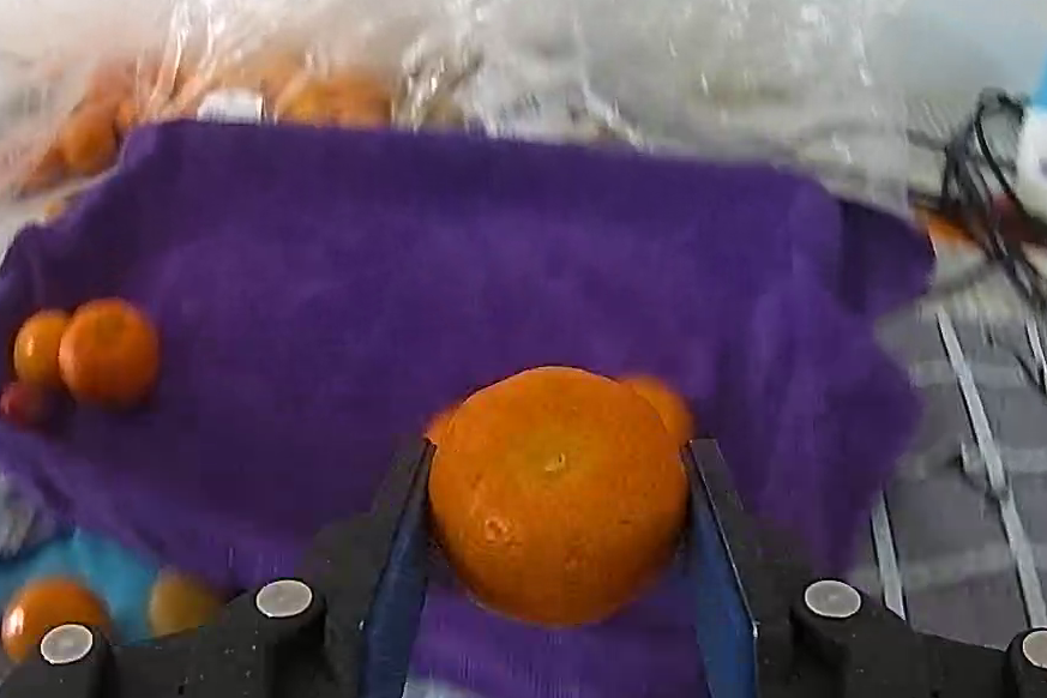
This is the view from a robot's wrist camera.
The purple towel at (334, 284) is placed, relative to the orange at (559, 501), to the left in this shot.
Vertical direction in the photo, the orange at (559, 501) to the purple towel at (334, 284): up.
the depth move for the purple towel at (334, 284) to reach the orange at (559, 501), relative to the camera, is closer
